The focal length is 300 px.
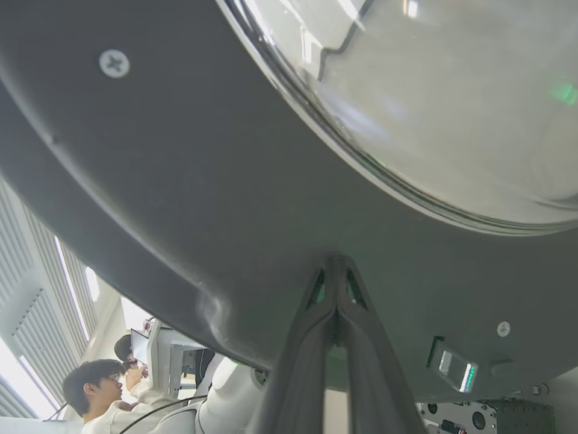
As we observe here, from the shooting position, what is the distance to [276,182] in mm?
101

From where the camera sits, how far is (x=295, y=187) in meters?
0.101

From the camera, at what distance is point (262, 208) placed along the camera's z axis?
102mm

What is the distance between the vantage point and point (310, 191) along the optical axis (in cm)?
10.2

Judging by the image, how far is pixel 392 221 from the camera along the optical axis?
11.1 cm

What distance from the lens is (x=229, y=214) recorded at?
0.336ft

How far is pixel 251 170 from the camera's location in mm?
99

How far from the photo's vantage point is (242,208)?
102 mm
